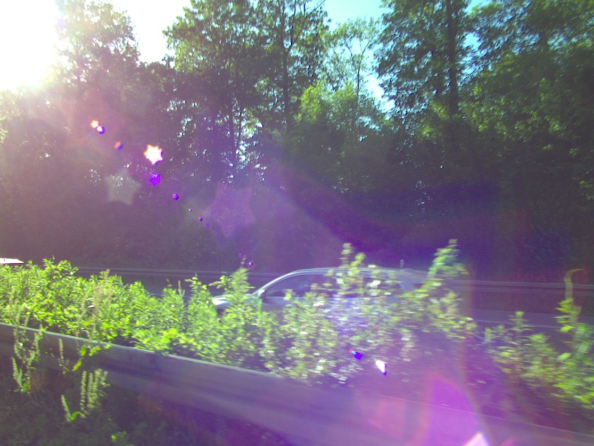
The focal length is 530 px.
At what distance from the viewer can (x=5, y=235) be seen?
37.3 m

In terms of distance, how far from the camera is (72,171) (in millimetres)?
36556

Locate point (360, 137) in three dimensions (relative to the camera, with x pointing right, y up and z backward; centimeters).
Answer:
(237, 321, -2114)

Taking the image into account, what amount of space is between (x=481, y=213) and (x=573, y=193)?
103 inches

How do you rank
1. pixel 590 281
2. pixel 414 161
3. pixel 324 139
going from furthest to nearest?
pixel 414 161, pixel 324 139, pixel 590 281

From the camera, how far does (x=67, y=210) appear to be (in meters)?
33.9

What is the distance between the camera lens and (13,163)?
34388 mm

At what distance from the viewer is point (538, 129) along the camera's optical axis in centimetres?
1851

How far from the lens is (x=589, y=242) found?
16731mm

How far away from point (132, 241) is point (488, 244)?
2027 centimetres

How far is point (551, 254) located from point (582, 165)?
8.65 ft

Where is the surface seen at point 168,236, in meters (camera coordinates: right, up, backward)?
(-6.87, -0.72, -27.62)

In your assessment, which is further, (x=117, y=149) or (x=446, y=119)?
(x=117, y=149)

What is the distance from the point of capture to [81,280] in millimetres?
6251

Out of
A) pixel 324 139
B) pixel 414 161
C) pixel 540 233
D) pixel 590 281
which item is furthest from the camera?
pixel 414 161

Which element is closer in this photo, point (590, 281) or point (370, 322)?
point (370, 322)

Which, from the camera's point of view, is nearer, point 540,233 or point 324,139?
point 540,233

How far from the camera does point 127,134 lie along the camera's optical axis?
30.3 meters

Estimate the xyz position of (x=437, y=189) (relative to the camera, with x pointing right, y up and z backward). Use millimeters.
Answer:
(4749, 1091, -19170)

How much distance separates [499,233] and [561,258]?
181 cm

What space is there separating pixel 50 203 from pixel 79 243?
153 inches

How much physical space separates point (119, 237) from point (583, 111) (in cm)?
2393

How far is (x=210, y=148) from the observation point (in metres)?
44.3
